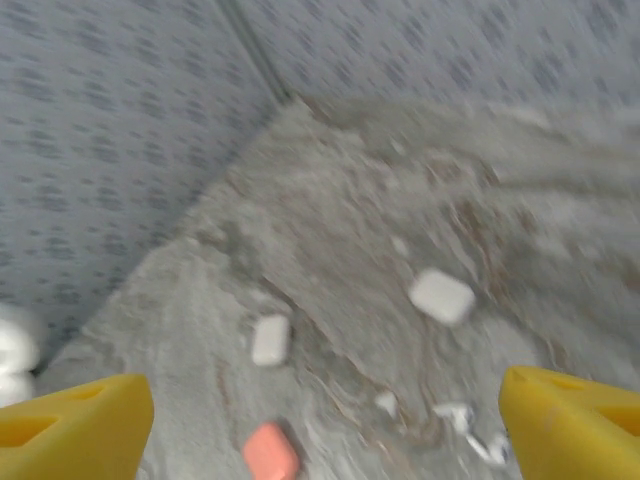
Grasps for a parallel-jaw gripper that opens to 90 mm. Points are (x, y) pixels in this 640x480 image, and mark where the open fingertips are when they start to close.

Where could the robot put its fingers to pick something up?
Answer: [[268, 378], [279, 311]]

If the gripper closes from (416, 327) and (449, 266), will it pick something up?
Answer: Yes

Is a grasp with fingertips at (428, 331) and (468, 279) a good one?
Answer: Yes

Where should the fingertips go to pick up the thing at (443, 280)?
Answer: [[424, 326], [460, 277]]

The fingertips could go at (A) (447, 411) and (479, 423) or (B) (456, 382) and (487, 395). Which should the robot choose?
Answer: A

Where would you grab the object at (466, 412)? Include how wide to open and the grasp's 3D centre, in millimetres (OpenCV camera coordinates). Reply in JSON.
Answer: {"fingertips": [[448, 430], [478, 402]], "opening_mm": 34, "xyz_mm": [118, 148, 323]}

